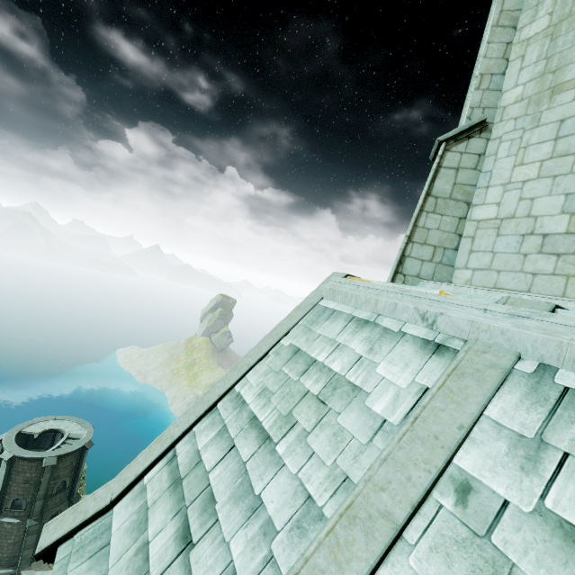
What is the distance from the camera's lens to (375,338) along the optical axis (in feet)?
15.6

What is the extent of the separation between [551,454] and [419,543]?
1376 mm

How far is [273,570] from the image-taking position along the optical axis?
3.01m

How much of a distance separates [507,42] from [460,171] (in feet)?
9.67

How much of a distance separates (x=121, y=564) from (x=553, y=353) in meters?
6.24

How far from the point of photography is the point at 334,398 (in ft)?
14.1

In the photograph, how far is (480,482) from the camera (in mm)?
2614

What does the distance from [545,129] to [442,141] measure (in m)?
1.75

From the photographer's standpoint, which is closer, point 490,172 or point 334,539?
point 334,539

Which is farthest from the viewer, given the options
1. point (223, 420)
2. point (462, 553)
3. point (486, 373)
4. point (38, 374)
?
point (38, 374)

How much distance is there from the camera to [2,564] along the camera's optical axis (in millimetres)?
24776

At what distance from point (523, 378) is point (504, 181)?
4503mm

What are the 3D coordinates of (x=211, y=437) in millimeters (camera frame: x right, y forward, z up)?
(-1353, 5153, -2693)

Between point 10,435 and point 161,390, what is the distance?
50134 millimetres

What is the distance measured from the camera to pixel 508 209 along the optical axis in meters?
5.59

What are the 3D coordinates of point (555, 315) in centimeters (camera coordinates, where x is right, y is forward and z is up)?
(305, 326, -32)

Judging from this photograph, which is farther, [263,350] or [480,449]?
[263,350]

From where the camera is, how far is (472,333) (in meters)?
3.74

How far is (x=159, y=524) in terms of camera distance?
4.31 m

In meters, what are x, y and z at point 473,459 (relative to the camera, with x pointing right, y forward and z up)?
(1.80, 2.77, -1.66)

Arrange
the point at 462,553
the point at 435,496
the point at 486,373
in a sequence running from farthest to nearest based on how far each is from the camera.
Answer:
the point at 486,373, the point at 435,496, the point at 462,553

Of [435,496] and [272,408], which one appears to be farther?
[272,408]

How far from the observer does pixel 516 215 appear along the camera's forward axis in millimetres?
5437
